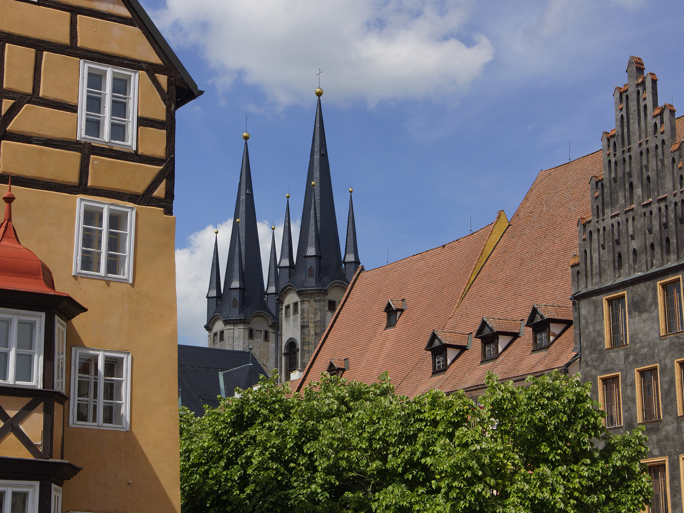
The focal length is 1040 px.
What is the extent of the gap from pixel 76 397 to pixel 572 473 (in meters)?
9.22

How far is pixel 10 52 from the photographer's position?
16.6 meters

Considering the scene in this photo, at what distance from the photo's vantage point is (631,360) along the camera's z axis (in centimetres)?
2490

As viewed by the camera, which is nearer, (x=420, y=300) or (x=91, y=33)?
(x=91, y=33)

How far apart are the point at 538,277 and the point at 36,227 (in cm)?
1849

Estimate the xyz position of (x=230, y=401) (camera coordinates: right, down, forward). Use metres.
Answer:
(-2.77, 3.60, 25.99)

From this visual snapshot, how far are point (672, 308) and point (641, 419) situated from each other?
2.68 m

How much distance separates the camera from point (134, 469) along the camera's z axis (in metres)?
16.4

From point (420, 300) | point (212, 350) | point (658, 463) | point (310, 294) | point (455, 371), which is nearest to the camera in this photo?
point (658, 463)

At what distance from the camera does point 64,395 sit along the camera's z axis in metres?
15.2

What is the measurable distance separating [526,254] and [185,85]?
56.8ft

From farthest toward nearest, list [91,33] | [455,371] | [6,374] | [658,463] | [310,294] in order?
[310,294], [455,371], [658,463], [91,33], [6,374]

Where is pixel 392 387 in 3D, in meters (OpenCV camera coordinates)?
(1.31, 3.39, 26.92)

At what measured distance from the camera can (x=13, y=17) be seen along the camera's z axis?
16.8 m

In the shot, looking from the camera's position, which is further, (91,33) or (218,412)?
(218,412)

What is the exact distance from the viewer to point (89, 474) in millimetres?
15944

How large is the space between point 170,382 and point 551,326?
14043mm

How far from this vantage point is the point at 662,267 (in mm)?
24410

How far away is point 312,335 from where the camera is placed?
75.4 m

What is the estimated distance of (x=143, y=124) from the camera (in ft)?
57.9

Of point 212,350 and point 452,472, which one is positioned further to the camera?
point 212,350

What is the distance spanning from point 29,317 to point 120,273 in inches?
93.8

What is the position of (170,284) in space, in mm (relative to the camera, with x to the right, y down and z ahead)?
(-2847, 462, 17354)
